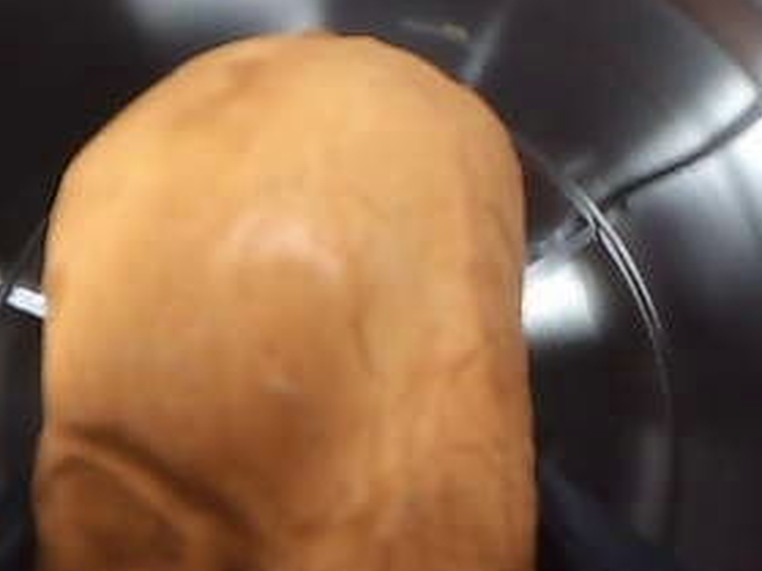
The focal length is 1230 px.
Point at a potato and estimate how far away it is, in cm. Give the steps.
Pixel: (288, 512)
Edges: (40, 457), (531, 452)
Apparent size = √((531 - 40)² + (457 - 452)²) = 491 px
Real size ≈ 4.3 cm
Distance from the camera = focal length · real size / apparent size = 1230 · 4.3 / 491 = 10.8 cm
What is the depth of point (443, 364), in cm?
10.6
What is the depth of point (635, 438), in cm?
18.3
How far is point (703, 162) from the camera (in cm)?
15.7
